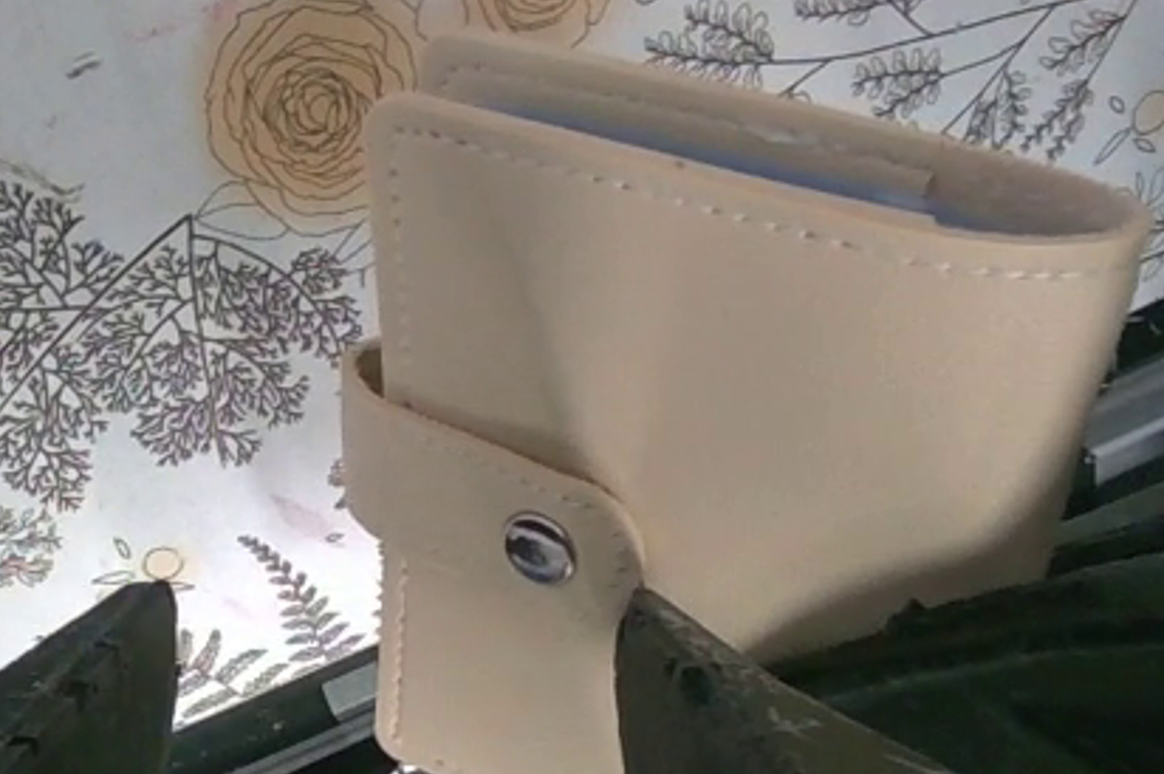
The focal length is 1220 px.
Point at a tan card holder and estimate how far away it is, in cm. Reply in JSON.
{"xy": [719, 388], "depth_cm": 12.2}
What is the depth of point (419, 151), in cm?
12.6
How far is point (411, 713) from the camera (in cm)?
17.3
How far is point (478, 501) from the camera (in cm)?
14.4
